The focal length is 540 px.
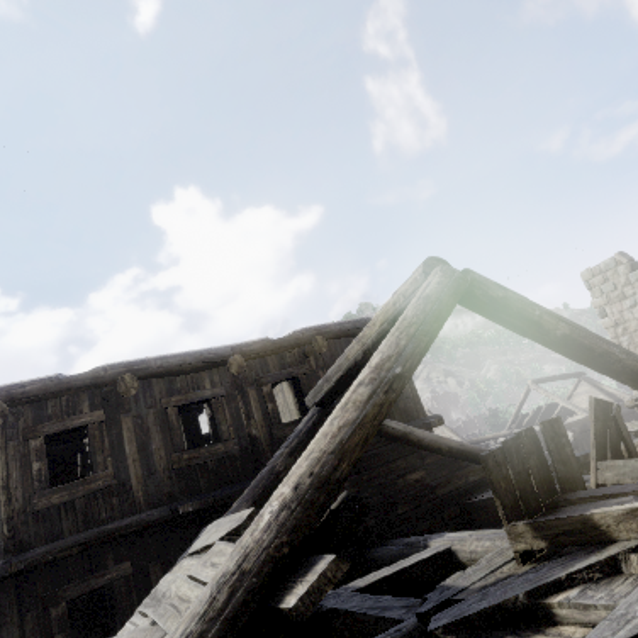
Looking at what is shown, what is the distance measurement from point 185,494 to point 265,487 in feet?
9.27

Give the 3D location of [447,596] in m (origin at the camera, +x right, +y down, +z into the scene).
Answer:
(1.04, 2.18, 4.40)

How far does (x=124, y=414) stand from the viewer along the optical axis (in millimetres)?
11200

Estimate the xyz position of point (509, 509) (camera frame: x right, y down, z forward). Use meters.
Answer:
(1.62, 1.59, 4.54)

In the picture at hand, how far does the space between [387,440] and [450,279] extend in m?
5.23

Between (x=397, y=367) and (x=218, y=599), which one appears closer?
(x=218, y=599)

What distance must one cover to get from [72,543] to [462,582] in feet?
25.2

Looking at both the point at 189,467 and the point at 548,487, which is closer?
the point at 548,487

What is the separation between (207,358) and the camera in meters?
12.2

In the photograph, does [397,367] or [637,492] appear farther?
[397,367]

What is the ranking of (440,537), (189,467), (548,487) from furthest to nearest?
(189,467) > (440,537) > (548,487)

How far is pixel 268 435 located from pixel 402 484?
3.43 m

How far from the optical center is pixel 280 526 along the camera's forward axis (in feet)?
13.8

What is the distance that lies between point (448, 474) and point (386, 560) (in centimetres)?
271

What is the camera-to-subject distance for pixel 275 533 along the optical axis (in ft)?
13.7

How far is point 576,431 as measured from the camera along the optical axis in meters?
32.2

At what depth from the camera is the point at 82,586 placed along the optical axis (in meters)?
9.84

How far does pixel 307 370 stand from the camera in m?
13.1

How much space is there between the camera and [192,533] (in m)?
10.9

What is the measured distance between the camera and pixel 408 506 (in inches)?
390

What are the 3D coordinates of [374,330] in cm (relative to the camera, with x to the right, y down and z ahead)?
(80, 14, 755)

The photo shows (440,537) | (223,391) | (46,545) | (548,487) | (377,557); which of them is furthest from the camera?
(223,391)

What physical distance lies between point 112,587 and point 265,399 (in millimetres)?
4336
